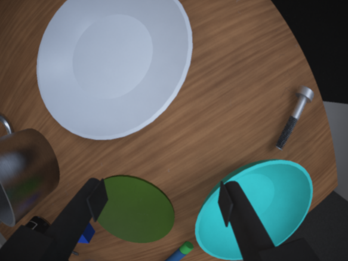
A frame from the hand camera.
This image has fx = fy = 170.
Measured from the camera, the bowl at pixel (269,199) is 16 centimetres away.
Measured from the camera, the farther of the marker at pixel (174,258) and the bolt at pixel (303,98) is the marker.
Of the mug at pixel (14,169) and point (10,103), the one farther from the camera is point (10,103).
